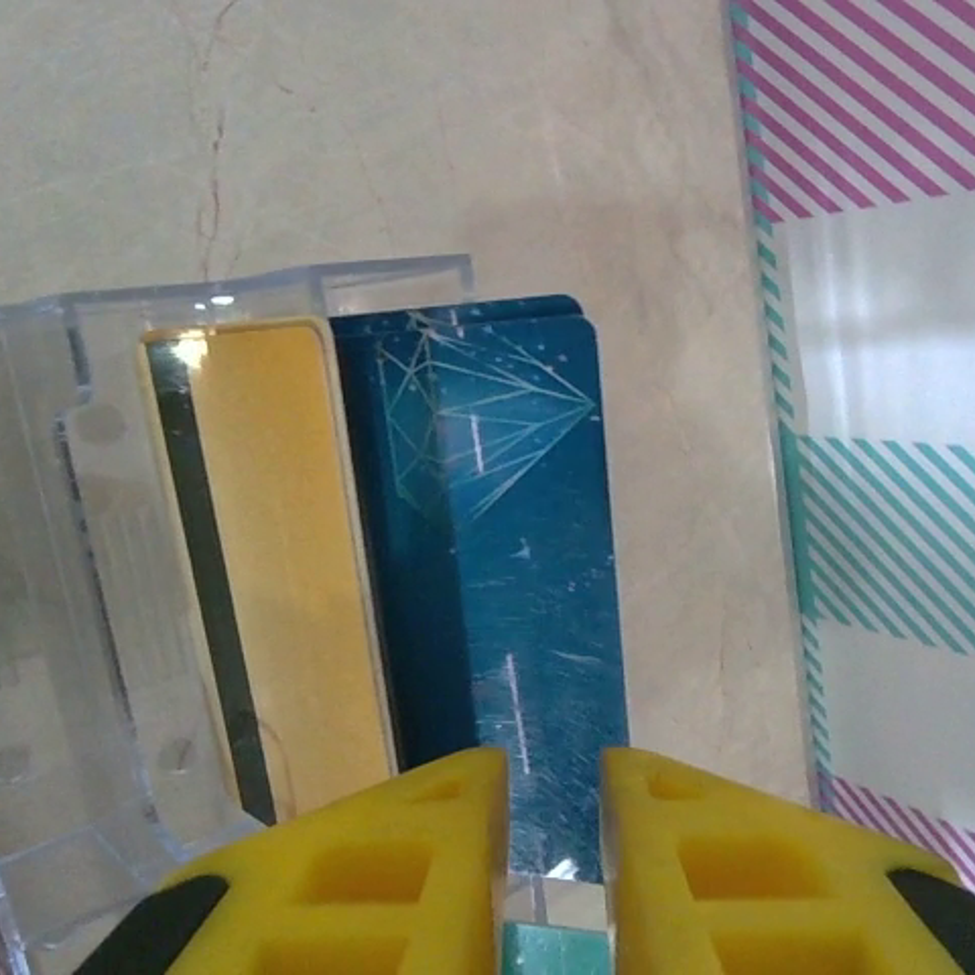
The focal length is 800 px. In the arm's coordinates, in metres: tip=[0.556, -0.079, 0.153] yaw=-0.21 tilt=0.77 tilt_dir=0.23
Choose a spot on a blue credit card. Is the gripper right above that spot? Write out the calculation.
Blue credit card: pixel (474, 415)
Spot straight below the gripper: (441, 726)
Gap right in the picture ≈ 0.003 m
Gap up in the picture ≈ 0.043 m
Picture right, in the arm's axes = (cos(yaw), sin(yaw)) = (cos(-0.21), sin(-0.21)) = (0.978, -0.208)
Picture up, in the arm's axes = (-sin(yaw), cos(yaw)) = (0.208, 0.978)
Move = gap right × picture right + gap up × picture up = 0.003 × (0.978, -0.208) + 0.043 × (0.208, 0.978) = (0.012, 0.041) m
Goal = tip + move = (0.556, -0.079) + (0.012, 0.041) = (0.568, -0.038) m
Distance to move = √(0.012² + 0.041²) = 0.043 m
Lined up (within 0.02 m)? 0.043 ≥ 0.02, so no
